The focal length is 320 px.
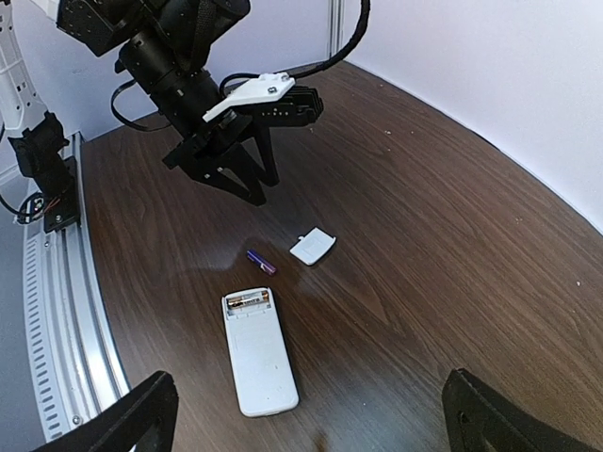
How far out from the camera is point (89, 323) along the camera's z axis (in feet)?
1.01

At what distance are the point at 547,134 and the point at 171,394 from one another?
2.136ft

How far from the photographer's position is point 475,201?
442 mm

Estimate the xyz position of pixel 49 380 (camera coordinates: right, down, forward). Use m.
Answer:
(-0.296, 0.181, 0.253)

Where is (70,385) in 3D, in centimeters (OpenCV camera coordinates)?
(-26.1, 17.9, 25.5)

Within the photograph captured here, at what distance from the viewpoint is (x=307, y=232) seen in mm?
404

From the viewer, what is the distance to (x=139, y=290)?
343mm

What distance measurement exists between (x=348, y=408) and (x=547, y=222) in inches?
16.66

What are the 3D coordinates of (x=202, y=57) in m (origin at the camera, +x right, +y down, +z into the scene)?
(-0.087, -0.139, 0.233)

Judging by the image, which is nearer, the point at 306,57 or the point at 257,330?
the point at 257,330

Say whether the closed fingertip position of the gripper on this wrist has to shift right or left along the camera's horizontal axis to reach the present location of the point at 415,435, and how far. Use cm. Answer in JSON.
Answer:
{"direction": "right", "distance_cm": 10.0}

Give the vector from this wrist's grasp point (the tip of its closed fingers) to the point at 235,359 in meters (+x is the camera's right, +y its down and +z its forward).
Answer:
(-0.069, 0.073, 0.186)

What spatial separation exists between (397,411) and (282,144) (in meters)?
0.43

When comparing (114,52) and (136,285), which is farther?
(114,52)

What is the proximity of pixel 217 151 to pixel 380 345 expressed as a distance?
0.24m

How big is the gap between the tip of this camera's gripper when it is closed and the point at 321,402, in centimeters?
21.0

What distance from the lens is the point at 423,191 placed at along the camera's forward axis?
1.489 feet

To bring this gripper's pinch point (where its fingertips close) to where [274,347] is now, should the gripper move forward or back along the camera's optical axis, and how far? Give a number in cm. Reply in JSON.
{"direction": "forward", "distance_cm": 19.5}

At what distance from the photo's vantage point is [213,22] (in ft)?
0.65

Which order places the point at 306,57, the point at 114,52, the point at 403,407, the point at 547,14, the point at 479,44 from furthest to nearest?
the point at 306,57
the point at 114,52
the point at 479,44
the point at 547,14
the point at 403,407

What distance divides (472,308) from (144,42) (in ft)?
1.41

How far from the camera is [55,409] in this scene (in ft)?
0.76

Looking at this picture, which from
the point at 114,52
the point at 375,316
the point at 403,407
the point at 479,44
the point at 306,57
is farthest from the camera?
the point at 306,57

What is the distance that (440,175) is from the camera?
48.1cm

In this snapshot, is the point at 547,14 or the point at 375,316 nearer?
the point at 375,316

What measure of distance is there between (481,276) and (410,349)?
0.14 metres

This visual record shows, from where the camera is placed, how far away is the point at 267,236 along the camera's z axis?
1.305 ft
